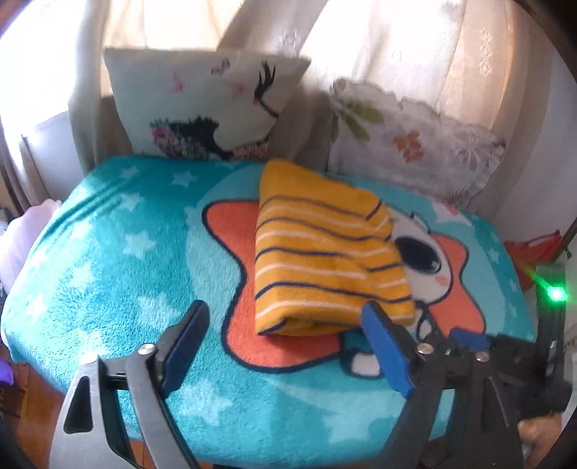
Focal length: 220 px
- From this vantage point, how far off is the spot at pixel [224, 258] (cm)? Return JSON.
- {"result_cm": 29.7}
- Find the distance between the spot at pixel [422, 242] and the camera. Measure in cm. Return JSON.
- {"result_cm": 38.5}
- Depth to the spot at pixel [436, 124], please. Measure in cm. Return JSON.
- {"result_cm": 35.4}
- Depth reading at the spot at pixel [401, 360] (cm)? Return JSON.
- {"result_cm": 6.5}
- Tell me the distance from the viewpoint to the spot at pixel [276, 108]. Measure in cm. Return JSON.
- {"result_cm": 34.7}
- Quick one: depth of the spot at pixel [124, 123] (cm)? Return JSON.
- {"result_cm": 33.5}
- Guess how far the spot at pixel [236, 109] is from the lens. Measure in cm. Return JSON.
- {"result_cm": 32.9}
